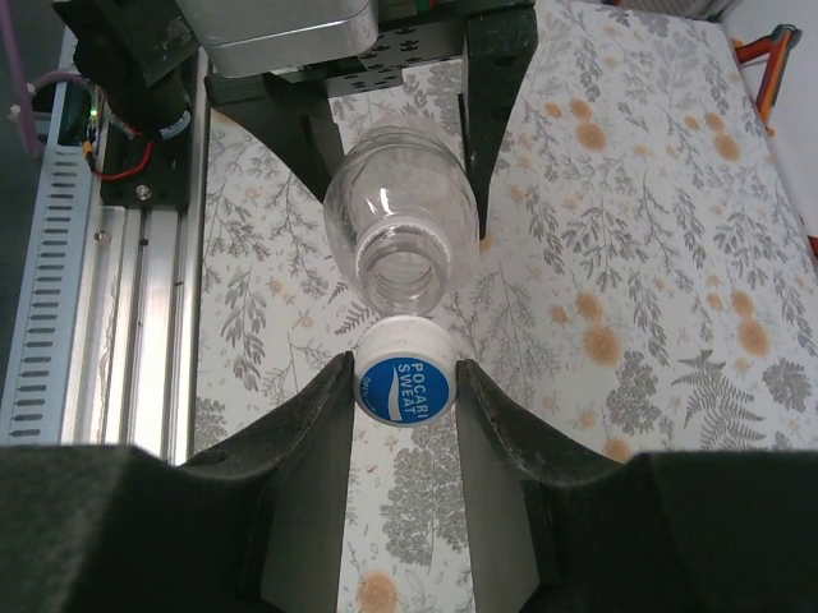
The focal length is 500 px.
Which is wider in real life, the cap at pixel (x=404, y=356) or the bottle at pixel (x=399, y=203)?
The bottle
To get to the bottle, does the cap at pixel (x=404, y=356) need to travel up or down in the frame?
Up
